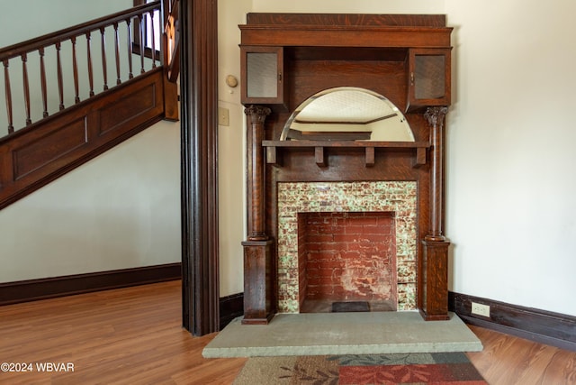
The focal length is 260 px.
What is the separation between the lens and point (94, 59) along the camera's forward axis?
3213 millimetres

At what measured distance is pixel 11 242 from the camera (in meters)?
2.34

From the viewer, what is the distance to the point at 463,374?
136 cm

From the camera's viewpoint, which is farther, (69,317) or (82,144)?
(82,144)

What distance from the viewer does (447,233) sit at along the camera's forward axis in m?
2.03

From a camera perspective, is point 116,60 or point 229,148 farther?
point 116,60

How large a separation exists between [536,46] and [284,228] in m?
2.12

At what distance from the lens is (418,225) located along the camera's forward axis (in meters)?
1.98

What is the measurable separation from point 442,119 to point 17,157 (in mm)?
3610

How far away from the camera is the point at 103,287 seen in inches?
105

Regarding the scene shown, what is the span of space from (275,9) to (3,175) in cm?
275

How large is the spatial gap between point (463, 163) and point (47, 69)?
4474 mm

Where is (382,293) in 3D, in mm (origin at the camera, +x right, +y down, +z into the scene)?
(810, 860, 2188)

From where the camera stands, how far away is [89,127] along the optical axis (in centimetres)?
262

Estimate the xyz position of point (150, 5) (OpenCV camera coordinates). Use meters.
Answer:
(-1.69, -2.30, 3.16)

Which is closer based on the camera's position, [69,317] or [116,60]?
[69,317]

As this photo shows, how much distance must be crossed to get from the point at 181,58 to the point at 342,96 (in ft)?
4.08

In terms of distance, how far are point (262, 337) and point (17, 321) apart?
6.45 ft

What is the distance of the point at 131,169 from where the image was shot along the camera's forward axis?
9.39 feet

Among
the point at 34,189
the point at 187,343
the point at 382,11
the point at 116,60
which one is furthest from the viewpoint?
the point at 116,60

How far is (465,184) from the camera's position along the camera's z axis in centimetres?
196

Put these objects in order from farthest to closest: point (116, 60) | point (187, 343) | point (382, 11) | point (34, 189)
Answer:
point (116, 60) > point (34, 189) > point (382, 11) > point (187, 343)

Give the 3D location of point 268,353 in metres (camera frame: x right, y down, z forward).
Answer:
(-0.12, 0.97, 1.54)
